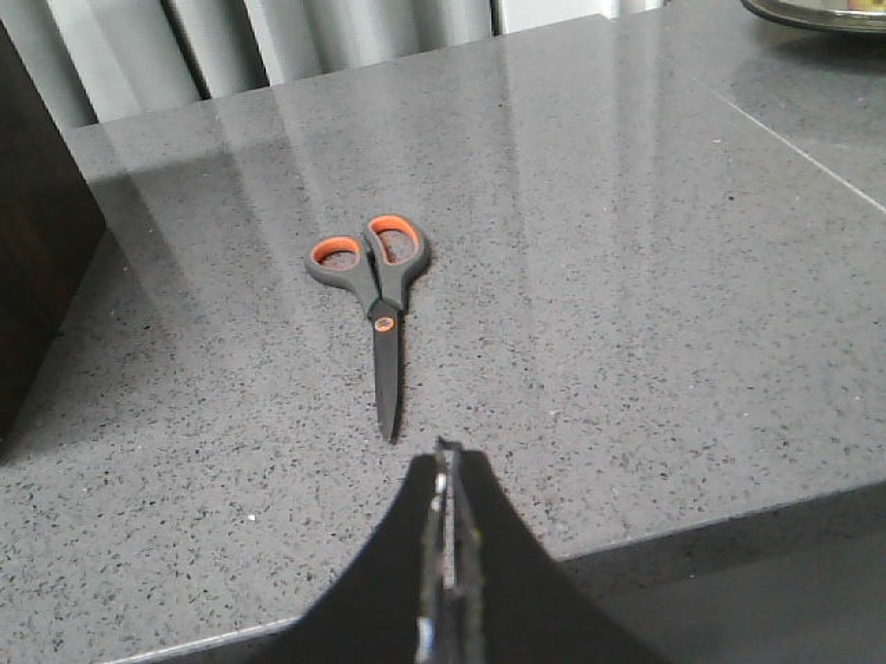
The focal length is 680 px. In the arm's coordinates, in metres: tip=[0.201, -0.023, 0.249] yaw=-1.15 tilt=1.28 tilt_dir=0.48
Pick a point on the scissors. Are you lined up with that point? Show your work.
Scissors: at (380, 275)
Spot straight below the gripper: below the image
Error right in the image ≈ -0.064 m
Error up in the image ≈ 0.272 m
Image right, in the arm's axes = (cos(yaw), sin(yaw)) = (cos(-1.15), sin(-1.15)) = (0.408, -0.913)
Image up, in the arm's axes = (-sin(yaw), cos(yaw)) = (0.913, 0.408)
Move = error right × image right + error up × image up = -0.064 × (0.408, -0.913) + 0.272 × (0.913, 0.408) = (0.222, 0.169) m
New position = tip + move = (0.201, -0.023) + (0.222, 0.169) = (0.423, 0.146) m
Distance to move = √(0.222² + 0.169²) = 0.279 m
Lined up (within 0.02 m)? 0.279 ≥ 0.02, so no
